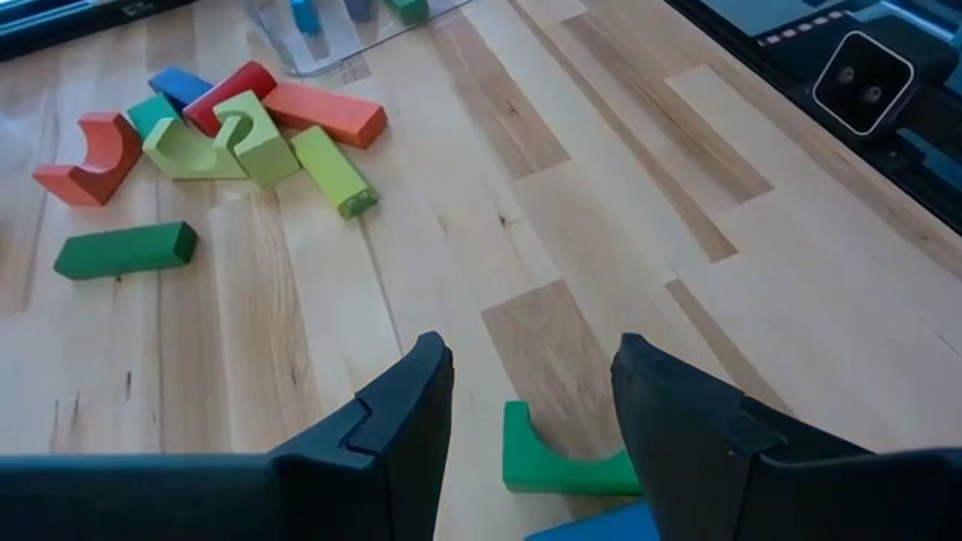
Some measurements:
> Do you need to move left to be aligned with the red block at (x=251, y=77)?
yes
> Would the gripper have to move left or right to meet the blue block at (x=175, y=83)?
left
> In this image, how far are the gripper's fingertips from the green block at (x=148, y=247) (cm)?
~27.1 cm
> Robot self-check: advance 60 cm in gripper direction; still short of the red block at (x=251, y=77)?
no
> In the wrist cam, what up/down offset separates the end effector's pointing axis from the red block at (x=251, y=77) (cm)?
7.0 cm up
> What advance is still needed to bring the fingertips level with the blue block at (x=175, y=83) (cm)?
~29.6 cm
